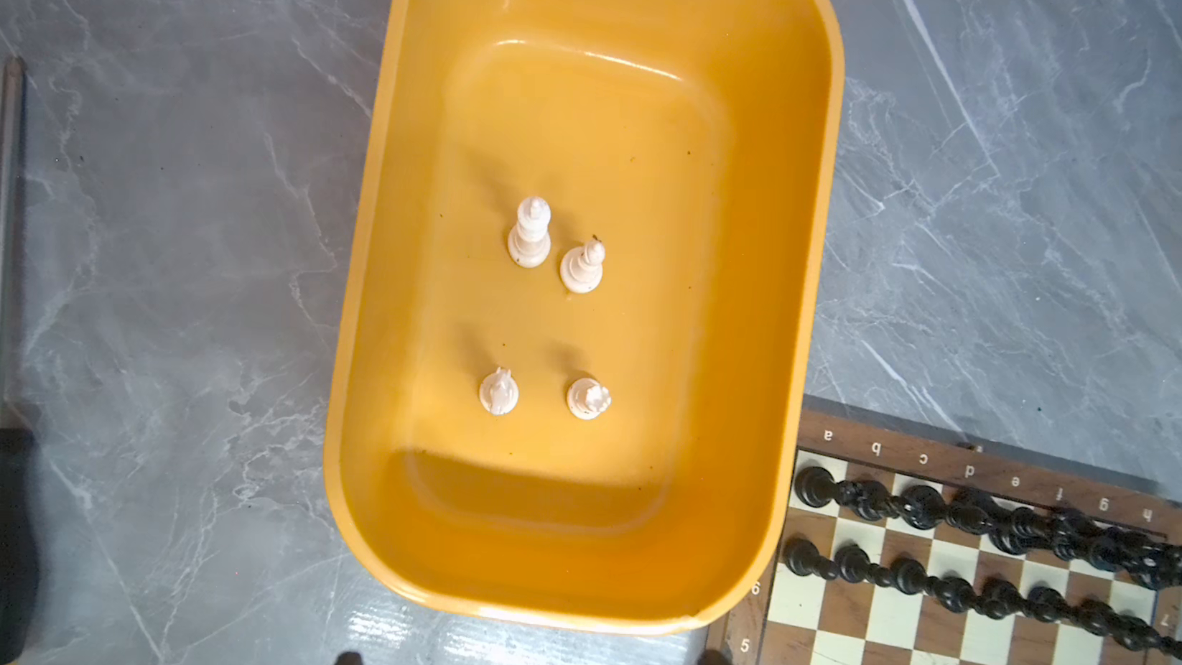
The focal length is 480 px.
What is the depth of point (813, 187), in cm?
17.8
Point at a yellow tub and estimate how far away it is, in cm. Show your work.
Position in the image: (368, 356)
Edge pixels: (352, 258), (812, 322)
Size in the image = sqrt((812 - 352)**2 + (322 - 258)**2) = 464 px
Real size ~ 16.4 cm
Distance from the camera = focal length * real size / size in the image = 480 * 16.4 / 464 = 17.0 cm
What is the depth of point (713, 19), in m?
0.21
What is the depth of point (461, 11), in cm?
21.4
